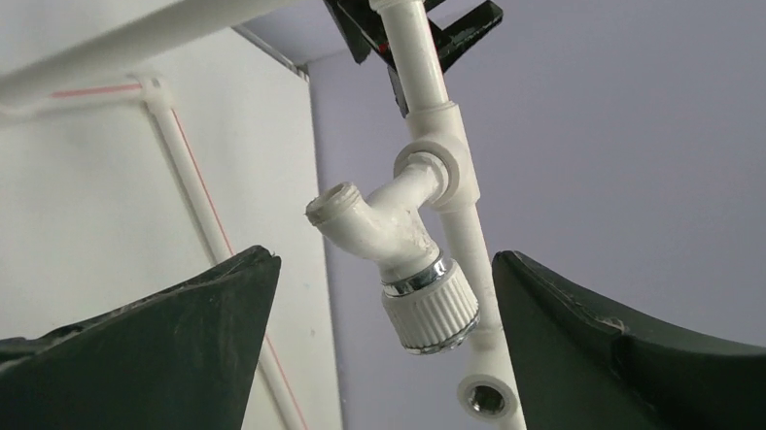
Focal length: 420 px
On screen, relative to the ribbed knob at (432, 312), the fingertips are higher.
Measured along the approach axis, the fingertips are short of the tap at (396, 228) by 11 millimetres.
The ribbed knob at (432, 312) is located 37 millimetres from the end effector's fingertips.
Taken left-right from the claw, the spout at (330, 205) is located 18 millimetres left.
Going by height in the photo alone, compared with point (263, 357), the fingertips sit higher.
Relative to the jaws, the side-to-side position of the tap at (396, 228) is 4 millimetres right.
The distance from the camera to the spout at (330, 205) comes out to 139 millimetres.
